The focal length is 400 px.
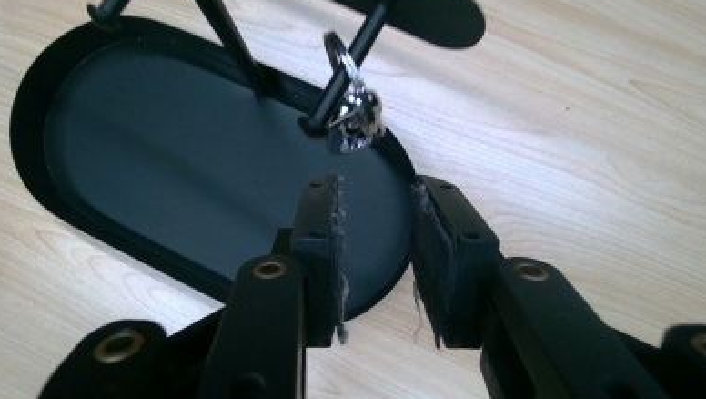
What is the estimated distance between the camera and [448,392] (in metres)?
0.270

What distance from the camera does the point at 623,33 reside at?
0.301 m

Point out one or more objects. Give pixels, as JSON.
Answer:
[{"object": "key ring", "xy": [355, 113]}]

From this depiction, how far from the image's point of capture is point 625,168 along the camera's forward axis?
0.288 m

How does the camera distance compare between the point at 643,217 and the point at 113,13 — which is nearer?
the point at 113,13

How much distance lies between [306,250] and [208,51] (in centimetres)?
27.0

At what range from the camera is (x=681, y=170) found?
28.7 centimetres

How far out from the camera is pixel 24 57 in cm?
30.8

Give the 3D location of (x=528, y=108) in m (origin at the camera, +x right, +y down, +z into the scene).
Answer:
(0.130, -0.068, 0.295)

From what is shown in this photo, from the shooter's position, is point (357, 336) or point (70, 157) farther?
point (70, 157)

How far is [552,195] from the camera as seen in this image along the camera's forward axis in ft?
0.938

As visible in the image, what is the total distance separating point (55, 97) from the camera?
0.301 m

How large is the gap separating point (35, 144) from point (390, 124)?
10.58 inches

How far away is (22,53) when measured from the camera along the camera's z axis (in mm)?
309

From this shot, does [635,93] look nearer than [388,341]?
No

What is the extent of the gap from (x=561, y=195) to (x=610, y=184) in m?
0.037

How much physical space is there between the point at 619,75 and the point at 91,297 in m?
0.423

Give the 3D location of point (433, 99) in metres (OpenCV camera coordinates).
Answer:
(0.060, -0.075, 0.297)
